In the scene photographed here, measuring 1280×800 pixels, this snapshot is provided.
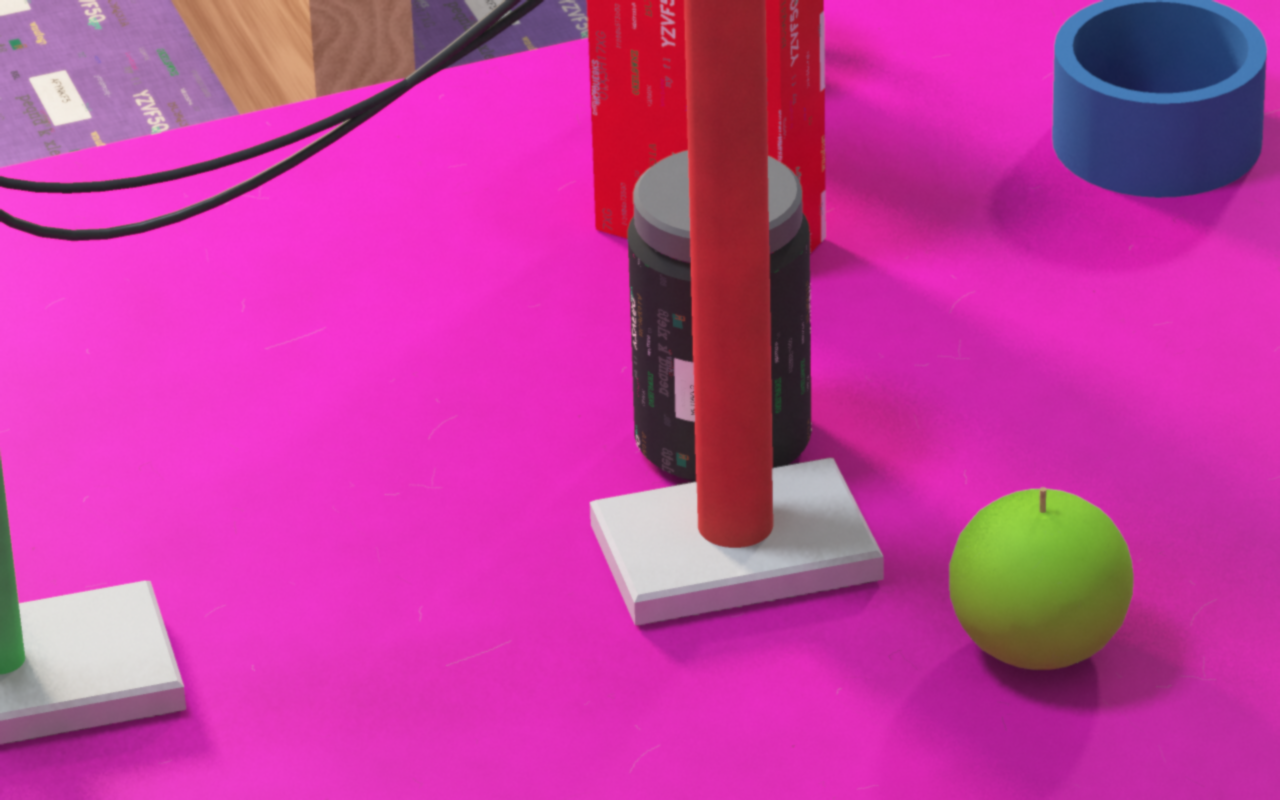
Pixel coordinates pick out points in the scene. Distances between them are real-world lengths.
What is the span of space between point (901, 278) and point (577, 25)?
1.487 meters

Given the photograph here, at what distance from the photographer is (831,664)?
1.998 metres

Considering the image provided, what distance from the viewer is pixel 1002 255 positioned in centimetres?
222.3

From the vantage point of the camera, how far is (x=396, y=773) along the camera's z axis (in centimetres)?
195.1

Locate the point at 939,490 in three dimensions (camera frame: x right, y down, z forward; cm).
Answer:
(11.9, 3.6, 208.7)

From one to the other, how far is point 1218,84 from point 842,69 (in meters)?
0.191

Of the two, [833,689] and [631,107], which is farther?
[631,107]

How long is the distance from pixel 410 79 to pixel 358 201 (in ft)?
1.257

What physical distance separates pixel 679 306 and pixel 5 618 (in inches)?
11.40

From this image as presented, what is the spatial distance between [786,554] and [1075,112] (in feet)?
1.044

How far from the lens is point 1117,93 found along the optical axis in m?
2.236

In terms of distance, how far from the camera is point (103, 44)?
367.1cm

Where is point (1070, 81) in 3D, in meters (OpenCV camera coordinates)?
(0.185, -0.137, 2.250)

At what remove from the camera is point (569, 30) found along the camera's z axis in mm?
3669

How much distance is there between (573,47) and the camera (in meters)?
2.370

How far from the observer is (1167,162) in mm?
2245

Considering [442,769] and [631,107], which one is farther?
[631,107]

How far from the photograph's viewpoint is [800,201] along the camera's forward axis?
6.701 feet

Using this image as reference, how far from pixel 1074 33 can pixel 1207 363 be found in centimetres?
19.5

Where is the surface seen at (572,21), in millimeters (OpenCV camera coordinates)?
(-47, -266, 3679)
